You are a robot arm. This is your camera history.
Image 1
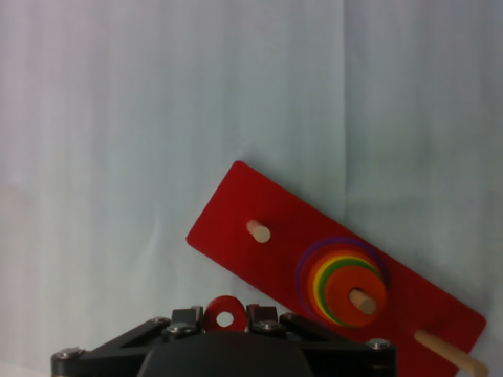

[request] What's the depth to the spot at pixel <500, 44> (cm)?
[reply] 30.2
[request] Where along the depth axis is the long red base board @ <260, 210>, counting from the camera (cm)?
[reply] 28.1
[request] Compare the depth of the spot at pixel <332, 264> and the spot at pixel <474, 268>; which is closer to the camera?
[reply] spot at pixel <332, 264>
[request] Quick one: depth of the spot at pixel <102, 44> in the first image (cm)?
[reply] 28.4
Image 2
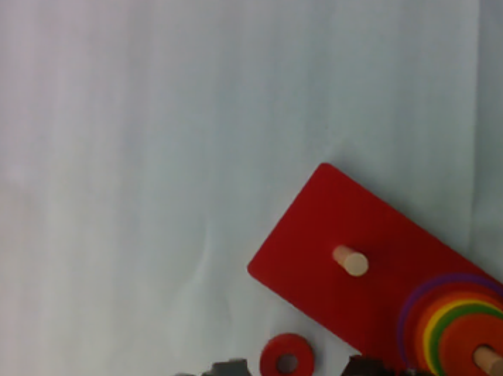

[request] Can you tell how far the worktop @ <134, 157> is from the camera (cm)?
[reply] 28.5
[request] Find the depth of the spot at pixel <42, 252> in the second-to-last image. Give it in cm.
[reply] 28.1
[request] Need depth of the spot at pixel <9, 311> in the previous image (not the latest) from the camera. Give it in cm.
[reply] 27.9
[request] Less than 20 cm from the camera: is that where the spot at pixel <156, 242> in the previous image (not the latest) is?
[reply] no
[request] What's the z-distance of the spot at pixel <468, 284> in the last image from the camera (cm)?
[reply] 25.2
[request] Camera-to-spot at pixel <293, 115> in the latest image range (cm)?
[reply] 28.1
